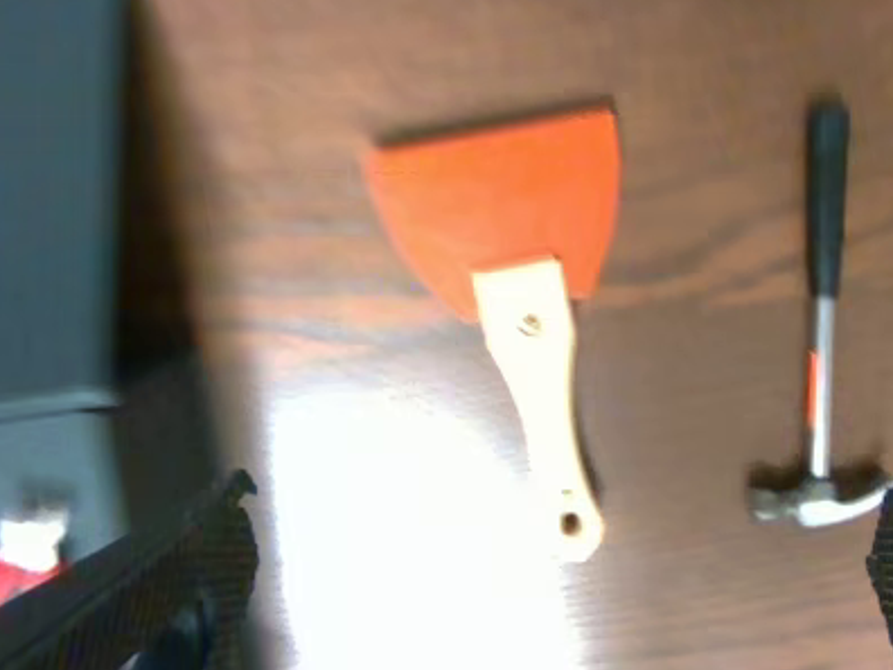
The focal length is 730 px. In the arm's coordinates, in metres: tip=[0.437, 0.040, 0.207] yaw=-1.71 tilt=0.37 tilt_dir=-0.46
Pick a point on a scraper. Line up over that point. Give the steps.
Scraper: at (517, 262)
Spot straight below the gripper: (497, 322)
Offset right in the picture ≈ 0.008 m
Offset up in the picture ≈ 0.024 m
Picture right, in the arm's axes = (cos(yaw), sin(yaw)) = (cos(-1.71), sin(-1.71)) = (-0.139, -0.990)
Picture up, in the arm's axes = (-sin(yaw), cos(yaw)) = (0.990, -0.139)
Move = offset right · picture right + offset up · picture up = 0.008 · (-0.139, -0.990) + 0.024 · (0.990, -0.139) = (0.023, -0.011) m
Target = tip + move = (0.437, 0.040) + (0.023, -0.011) = (0.460, 0.029) m
Length of the move = √(0.023² + (-0.011)²) = 0.025 m
Already lined up (within 0.02 m)? 0.025 ≥ 0.02, so no
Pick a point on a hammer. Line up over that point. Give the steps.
Hammer: at (821, 328)
Spot straight below the gripper: (497, 322)
Offset right in the picture ≈ 0.139 m
Offset up in the picture ≈ -0.003 m
Picture right, in the arm's axes = (cos(yaw), sin(yaw)) = (cos(-1.71), sin(-1.71)) = (-0.139, -0.990)
Picture up, in the arm's axes = (-sin(yaw), cos(yaw)) = (0.990, -0.139)
Move = offset right · picture right + offset up · picture up = 0.139 · (-0.139, -0.990) + (-0.003) · (0.990, -0.139) = (-0.022, -0.137) m
Target = tip + move = (0.437, 0.040) + (-0.022, -0.137) = (0.415, -0.097) m
Length of the move = √((-0.022)² + (-0.137)²) = 0.139 m
Already lined up (within 0.02 m)? 0.139 ≥ 0.02, so no
